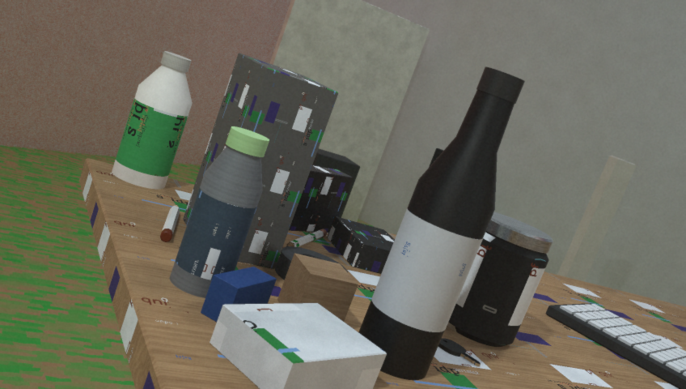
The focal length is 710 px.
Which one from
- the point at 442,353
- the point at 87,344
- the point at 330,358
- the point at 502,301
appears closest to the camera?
the point at 330,358

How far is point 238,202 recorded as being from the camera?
1.710 ft

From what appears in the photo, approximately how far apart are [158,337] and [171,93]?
0.37 metres

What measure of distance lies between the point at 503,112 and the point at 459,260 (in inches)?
4.31

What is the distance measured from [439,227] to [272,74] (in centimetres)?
20.3

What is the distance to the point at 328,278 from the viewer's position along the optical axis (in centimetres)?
54.9

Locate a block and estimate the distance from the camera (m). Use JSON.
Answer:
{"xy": [319, 284], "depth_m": 0.547}

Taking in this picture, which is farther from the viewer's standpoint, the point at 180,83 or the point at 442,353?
the point at 180,83

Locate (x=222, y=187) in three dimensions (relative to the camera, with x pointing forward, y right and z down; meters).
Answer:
(0.517, -0.087, -0.005)

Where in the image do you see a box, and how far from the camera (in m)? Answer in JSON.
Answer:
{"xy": [287, 153], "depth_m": 0.628}

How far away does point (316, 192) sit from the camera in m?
0.82

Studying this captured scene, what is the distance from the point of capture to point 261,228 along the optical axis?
64.1cm

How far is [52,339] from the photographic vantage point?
5.785ft

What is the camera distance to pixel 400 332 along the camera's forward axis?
0.52 metres

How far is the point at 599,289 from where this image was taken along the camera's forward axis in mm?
1165

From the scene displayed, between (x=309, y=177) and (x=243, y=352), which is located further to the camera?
(x=309, y=177)

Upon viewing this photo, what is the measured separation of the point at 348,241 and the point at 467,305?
0.17m

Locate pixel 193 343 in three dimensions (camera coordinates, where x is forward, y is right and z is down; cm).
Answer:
(45.7, -9.6, 9.5)

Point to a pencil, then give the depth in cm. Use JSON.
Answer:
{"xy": [307, 238], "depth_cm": 77.6}

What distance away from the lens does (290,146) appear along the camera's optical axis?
0.63m
